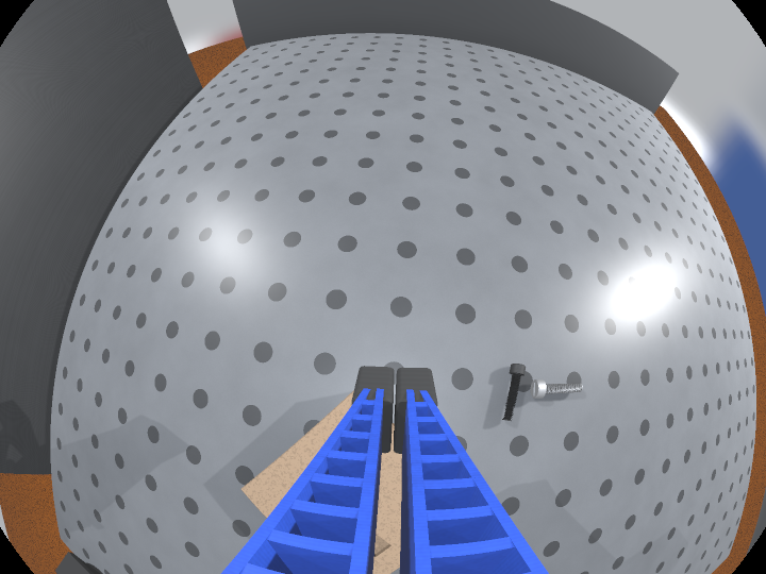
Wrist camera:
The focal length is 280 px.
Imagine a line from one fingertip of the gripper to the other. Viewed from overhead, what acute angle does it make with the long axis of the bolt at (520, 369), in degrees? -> 76
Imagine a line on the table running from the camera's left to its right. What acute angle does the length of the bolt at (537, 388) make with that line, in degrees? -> 7
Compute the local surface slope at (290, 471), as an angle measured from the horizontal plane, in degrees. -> 0
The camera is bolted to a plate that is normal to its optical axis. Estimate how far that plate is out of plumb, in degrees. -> 68
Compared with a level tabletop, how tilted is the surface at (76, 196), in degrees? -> 90
